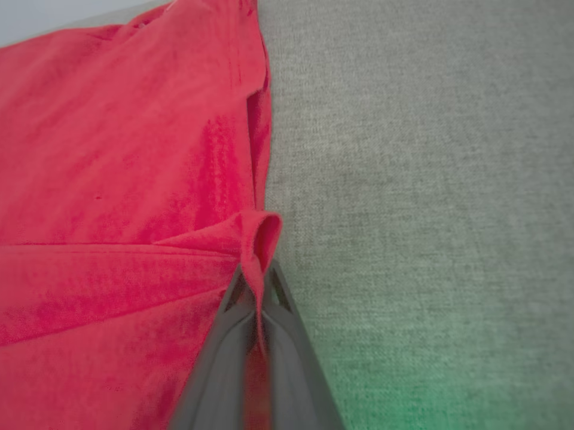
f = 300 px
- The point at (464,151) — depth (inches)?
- 4.9 in.
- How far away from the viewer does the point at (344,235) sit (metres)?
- 0.111 m.
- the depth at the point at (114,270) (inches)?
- 4.2 in.
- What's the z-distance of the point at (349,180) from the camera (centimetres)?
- 12.2 cm.
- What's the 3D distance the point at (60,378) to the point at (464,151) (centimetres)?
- 17.8 cm.
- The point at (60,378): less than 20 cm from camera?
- Yep.
